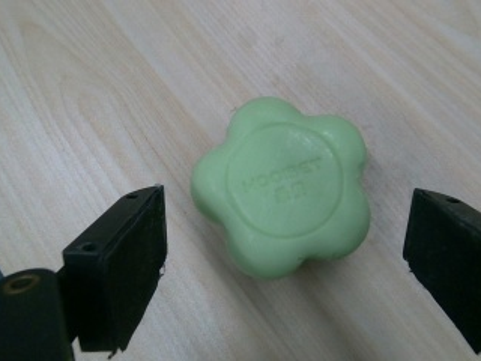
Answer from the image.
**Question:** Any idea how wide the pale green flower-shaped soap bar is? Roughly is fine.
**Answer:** 6 centimeters

